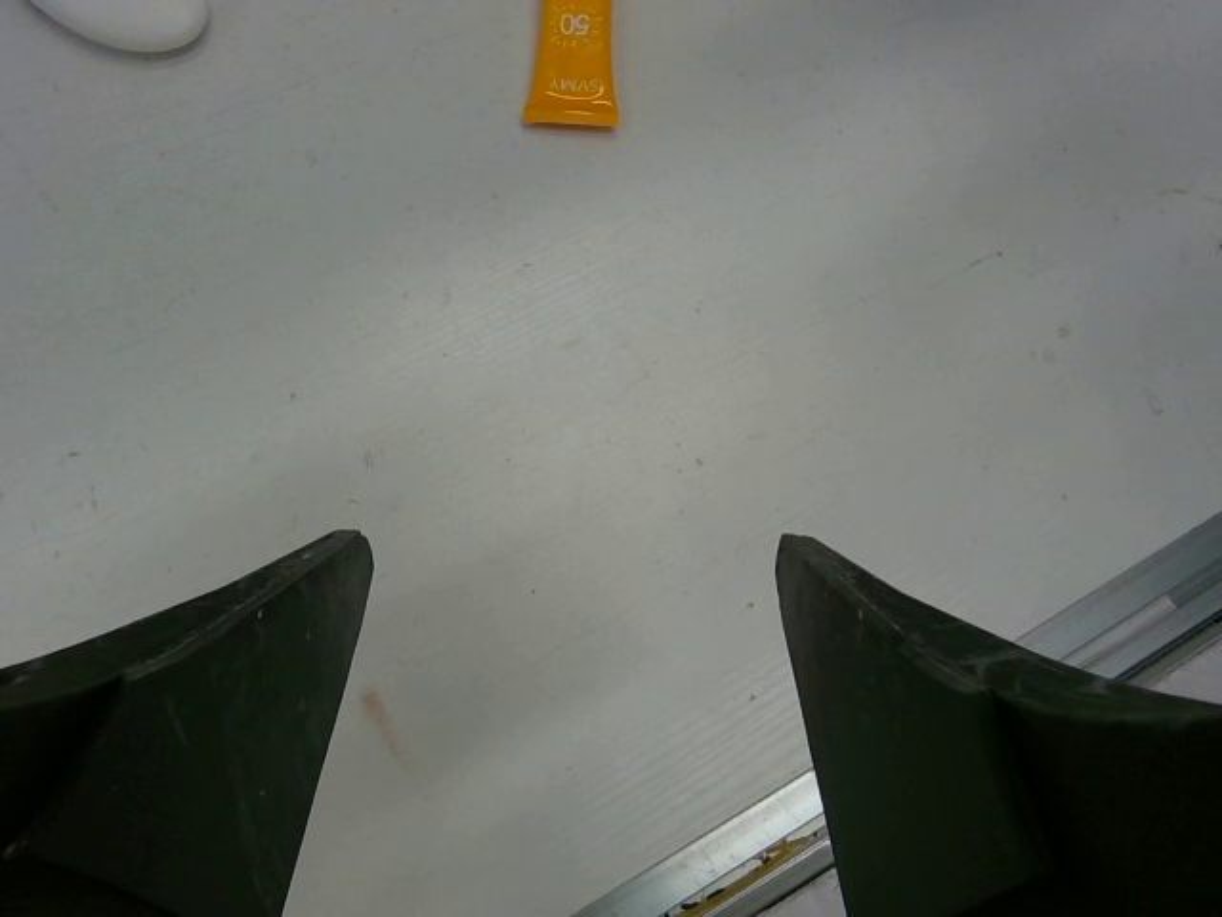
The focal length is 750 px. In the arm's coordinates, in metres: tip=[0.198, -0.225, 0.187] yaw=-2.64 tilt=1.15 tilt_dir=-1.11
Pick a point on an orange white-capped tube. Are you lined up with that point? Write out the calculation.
Orange white-capped tube: at (575, 77)
Going straight down, the gripper lands at: (550, 612)
Offset right in the picture ~ 0.006 m
Offset up in the picture ~ 0.250 m
Picture right, in the arm's axes = (cos(yaw), sin(yaw)) = (cos(-2.64), sin(-2.64)) = (-0.877, -0.481)
Picture up, in the arm's axes = (-sin(yaw), cos(yaw)) = (0.481, -0.877)
Move = offset right * picture right + offset up * picture up = 0.006 * (-0.877, -0.481) + 0.250 * (0.481, -0.877) = (0.115, -0.222) m
Target = tip + move = (0.198, -0.225) + (0.115, -0.222) = (0.313, -0.447) m
Distance to move = sqrt(0.115**2 + (-0.222)**2) = 0.250 m
Lined up (within 0.02 m)? 0.250 >= 0.02, so no
